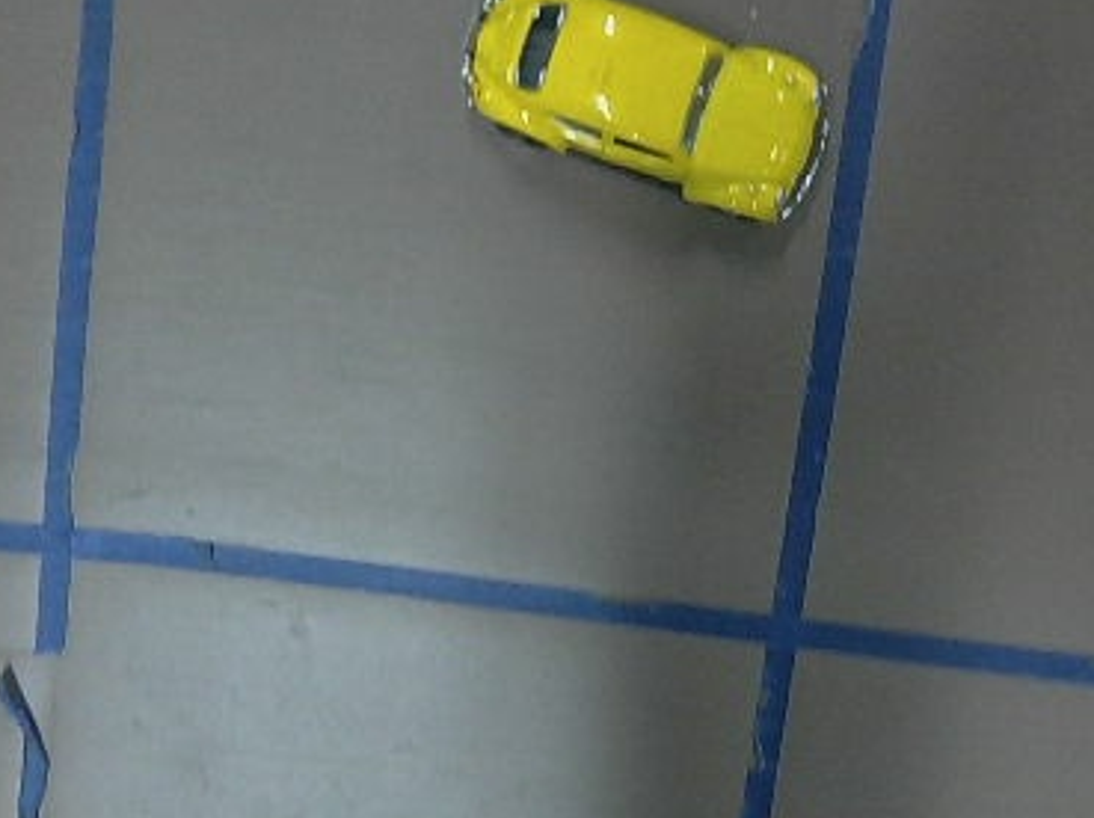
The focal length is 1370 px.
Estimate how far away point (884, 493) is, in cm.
45.0
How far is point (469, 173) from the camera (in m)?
0.44
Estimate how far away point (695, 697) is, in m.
0.46
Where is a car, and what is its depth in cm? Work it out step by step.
Position in the image: (579, 72)
Endpoints: (473, 33), (819, 156)
Apparent size = √((819 - 473)² + (156 - 33)²) = 367 px
Physical size ≈ 11.2 cm
Depth = focal length · physical size / apparent size = 1370 · 11.2 / 367 = 41.8 cm
